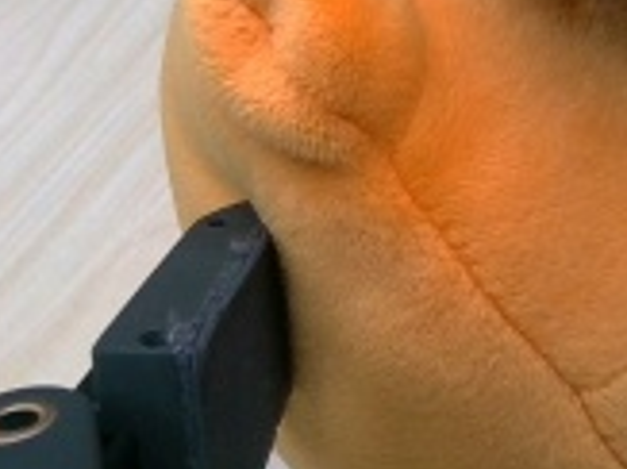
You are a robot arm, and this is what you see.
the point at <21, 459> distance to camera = 0.065 m
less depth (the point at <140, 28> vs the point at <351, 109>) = the point at <351, 109>
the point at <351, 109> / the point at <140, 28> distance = 0.258 m
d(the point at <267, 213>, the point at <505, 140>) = 0.029 m
